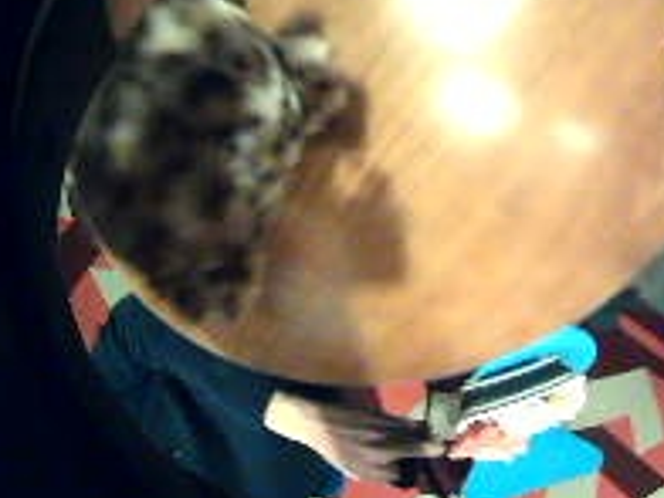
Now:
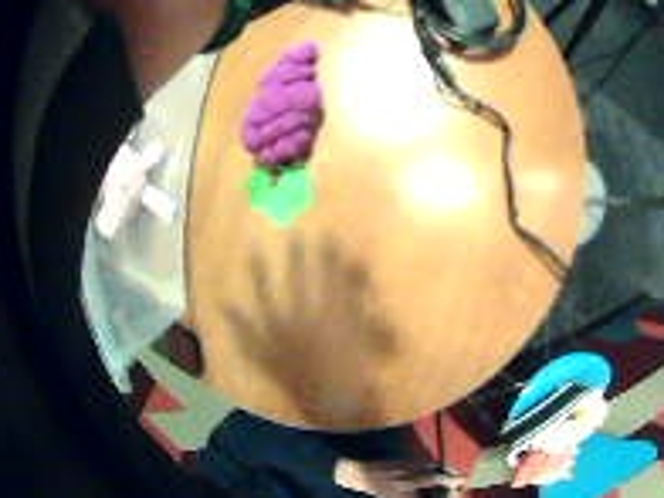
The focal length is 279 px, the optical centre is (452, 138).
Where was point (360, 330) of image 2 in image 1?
[344, 157]
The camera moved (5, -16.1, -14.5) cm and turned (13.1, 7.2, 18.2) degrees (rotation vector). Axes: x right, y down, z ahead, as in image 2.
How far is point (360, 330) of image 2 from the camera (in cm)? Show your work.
Same point in image 1: (344, 157)
Lens distortion: too large to triangulate
Depth by eye ≈ 24.7 cm
